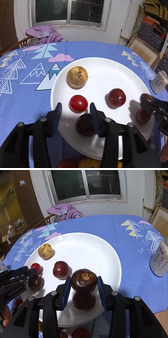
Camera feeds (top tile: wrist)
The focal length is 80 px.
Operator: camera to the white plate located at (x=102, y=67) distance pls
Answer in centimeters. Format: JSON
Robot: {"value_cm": 22.2}
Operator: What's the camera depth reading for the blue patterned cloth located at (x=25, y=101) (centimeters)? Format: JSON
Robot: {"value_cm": 15.6}
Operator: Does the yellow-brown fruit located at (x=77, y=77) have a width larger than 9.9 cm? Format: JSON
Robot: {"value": false}
